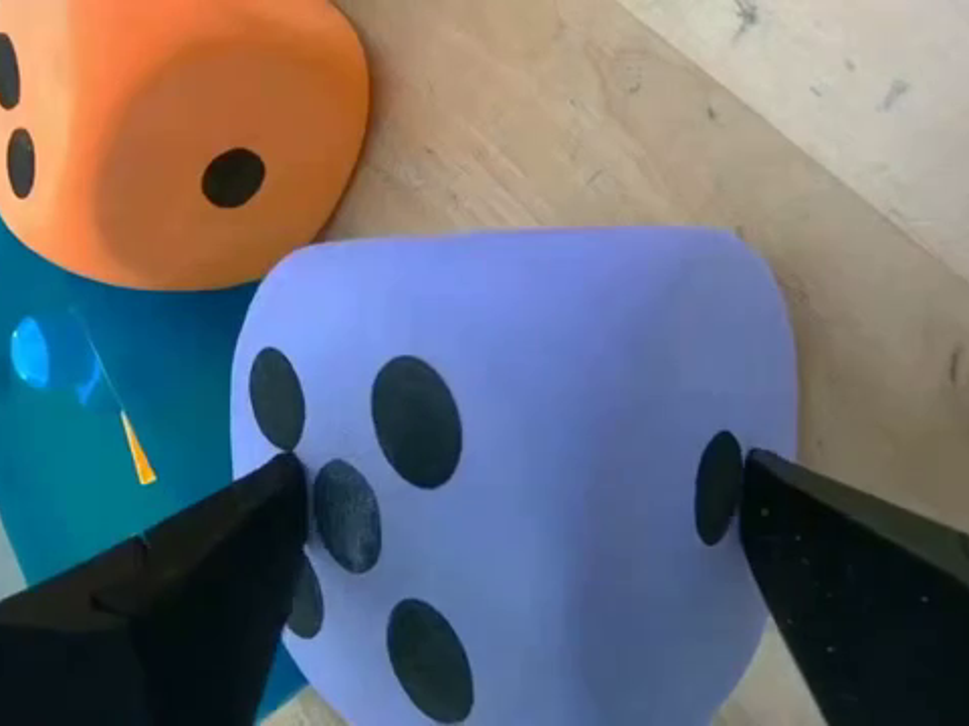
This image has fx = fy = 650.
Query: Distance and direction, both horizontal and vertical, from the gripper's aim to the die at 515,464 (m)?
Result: 0.00 m to the left and 0.02 m up.
